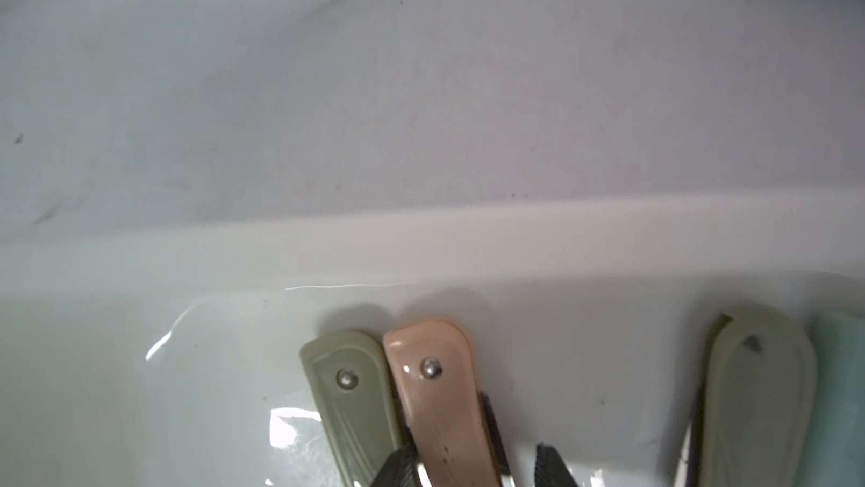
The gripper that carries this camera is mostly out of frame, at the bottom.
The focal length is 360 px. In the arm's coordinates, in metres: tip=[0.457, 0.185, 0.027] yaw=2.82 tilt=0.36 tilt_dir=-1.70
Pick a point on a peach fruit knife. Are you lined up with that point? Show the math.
Peach fruit knife: at (449, 421)
Where the gripper would land: (475, 470)
Error right in the image ≈ -0.006 m
Error up in the image ≈ 0.013 m
Image right, in the arm's axes = (cos(yaw), sin(yaw)) = (cos(2.82), sin(2.82)) = (-0.949, 0.316)
Image up, in the arm's axes = (-sin(yaw), cos(yaw)) = (-0.316, -0.949)
Move = error right · image right + error up · image up = -0.006 · (-0.949, 0.316) + 0.013 · (-0.316, -0.949) = (0.002, -0.014) m
Goal = tip + move = (0.457, 0.185) + (0.002, -0.014) = (0.459, 0.171) m
Length of the move = √(0.002² + (-0.014)²) = 0.014 m
Lined up (within 0.02 m)? 0.014 < 0.02, so yes
